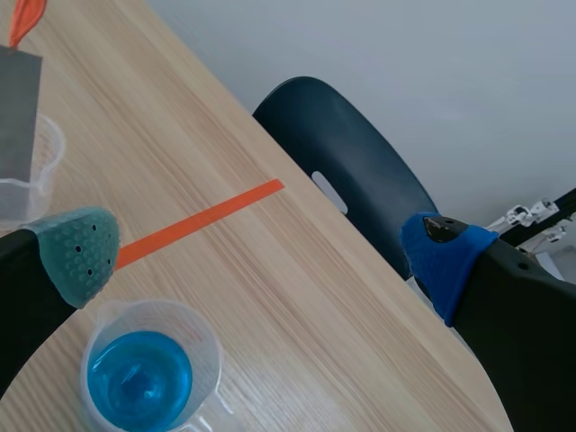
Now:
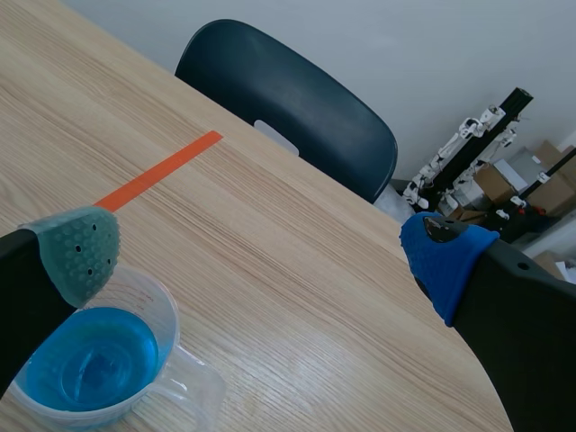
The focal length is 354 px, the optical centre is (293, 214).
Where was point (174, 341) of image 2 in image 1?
[214, 387]
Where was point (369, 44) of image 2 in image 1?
[436, 115]
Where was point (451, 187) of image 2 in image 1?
hidden
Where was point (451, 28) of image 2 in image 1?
[520, 118]
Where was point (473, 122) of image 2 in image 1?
[523, 211]
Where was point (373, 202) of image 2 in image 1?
[407, 279]
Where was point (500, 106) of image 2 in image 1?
[555, 202]
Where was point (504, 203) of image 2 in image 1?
hidden
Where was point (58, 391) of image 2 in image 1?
[103, 396]
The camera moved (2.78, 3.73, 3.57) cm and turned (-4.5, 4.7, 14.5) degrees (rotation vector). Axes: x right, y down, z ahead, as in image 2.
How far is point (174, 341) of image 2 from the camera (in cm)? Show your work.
Same point in image 1: (214, 387)
Lens distortion: small
Without the rotation = (214, 387) rotated by (4.5, -4.7, -14.5) degrees = (229, 374)
Disparity in x = 229 - 174 = 55 px
Pixels from centre = 229 - 293 = -64 px
Depth = (focal length · move right - pixels from centre · move ahead) / disparity = (354 · 2.78 - (-64) · 3.57) / 55 = (984.12 - (-228.48)) / 55 = 1212.6 / 55 = 22.0 cm
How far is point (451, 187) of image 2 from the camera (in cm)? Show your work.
Same point in image 1: hidden, so can't triangulate
Estimated depth ≈ 195.6 cm
